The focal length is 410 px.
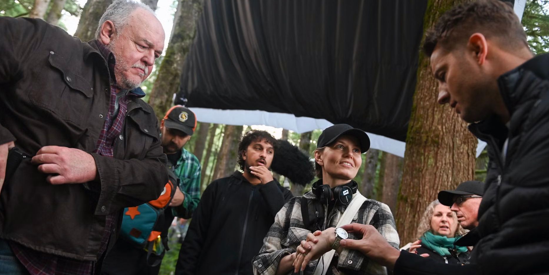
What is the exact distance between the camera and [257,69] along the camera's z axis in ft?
21.0

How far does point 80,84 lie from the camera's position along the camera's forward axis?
7.28 ft

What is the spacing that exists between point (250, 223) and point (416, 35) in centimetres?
347

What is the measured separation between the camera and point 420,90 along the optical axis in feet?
15.4

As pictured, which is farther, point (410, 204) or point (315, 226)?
point (410, 204)

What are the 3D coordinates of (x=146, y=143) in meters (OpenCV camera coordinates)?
(-0.81, 0.04, 2.62)

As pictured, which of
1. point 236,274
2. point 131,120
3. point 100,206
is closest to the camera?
point 100,206

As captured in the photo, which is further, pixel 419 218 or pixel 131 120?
pixel 419 218

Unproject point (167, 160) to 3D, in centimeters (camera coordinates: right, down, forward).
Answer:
(-72, 15, 275)

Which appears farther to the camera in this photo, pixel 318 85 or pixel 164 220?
pixel 318 85

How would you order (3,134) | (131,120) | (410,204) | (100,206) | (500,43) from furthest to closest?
(410,204) → (131,120) → (100,206) → (3,134) → (500,43)

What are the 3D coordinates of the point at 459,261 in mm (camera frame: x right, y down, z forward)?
(1514, 1015, 3356)

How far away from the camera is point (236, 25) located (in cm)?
652

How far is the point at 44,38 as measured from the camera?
7.00 feet

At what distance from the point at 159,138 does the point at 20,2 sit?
9623 mm

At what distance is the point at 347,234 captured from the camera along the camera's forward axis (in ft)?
7.46

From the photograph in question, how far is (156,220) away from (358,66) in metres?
3.60

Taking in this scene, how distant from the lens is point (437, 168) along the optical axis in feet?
14.2

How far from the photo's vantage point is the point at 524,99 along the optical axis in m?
1.24

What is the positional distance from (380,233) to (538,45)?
23.7ft

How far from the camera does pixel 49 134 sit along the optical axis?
2.08m

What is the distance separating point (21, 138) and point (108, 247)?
797mm

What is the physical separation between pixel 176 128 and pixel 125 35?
6.00ft
